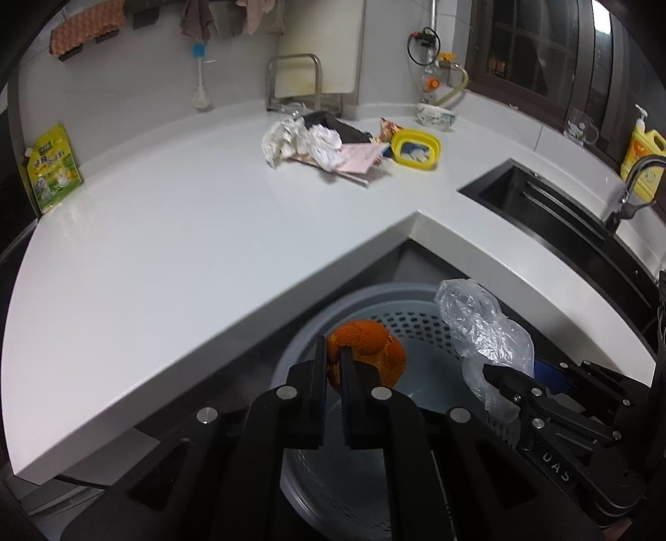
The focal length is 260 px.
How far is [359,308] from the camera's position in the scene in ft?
0.820

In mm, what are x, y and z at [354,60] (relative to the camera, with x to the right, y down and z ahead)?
(43, -438, 370)

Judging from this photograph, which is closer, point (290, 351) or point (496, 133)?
point (290, 351)

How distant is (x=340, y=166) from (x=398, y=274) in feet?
0.525

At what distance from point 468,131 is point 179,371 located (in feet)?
2.787

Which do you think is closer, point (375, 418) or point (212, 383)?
point (375, 418)

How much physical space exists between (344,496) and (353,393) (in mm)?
310

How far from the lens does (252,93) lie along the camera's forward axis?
1.766 feet

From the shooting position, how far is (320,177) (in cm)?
28.0

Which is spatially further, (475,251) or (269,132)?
(269,132)

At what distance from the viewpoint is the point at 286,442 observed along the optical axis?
6.5 centimetres

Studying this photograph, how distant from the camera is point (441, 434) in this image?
2.55 inches

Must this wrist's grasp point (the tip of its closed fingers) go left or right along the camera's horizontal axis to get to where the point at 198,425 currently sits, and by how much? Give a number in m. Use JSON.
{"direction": "left", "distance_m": 0.040}

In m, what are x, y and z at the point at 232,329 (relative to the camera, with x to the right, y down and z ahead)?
(-0.062, 0.031, 0.145)

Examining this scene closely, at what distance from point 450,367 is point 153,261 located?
14.11 inches

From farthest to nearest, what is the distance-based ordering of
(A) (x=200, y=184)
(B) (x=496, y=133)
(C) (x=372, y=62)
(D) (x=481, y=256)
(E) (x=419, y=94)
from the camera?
(E) (x=419, y=94) > (B) (x=496, y=133) > (C) (x=372, y=62) > (A) (x=200, y=184) > (D) (x=481, y=256)

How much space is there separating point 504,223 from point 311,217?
0.224 meters

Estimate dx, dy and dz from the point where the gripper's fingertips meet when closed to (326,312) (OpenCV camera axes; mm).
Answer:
(-5, -5, 100)

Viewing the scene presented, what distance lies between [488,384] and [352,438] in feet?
0.392

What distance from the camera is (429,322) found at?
28.5 cm

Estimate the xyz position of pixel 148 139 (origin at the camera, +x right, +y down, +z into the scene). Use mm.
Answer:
(-439, -333, 419)

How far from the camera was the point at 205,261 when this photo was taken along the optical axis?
0.177 m

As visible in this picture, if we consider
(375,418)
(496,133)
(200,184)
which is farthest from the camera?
(496,133)

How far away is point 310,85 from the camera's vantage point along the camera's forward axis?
0.457 meters

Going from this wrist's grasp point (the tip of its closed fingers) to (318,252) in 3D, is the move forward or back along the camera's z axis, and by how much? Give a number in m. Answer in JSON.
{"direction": "forward", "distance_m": 0.060}

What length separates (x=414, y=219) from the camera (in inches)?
9.78

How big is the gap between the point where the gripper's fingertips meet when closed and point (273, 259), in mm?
83
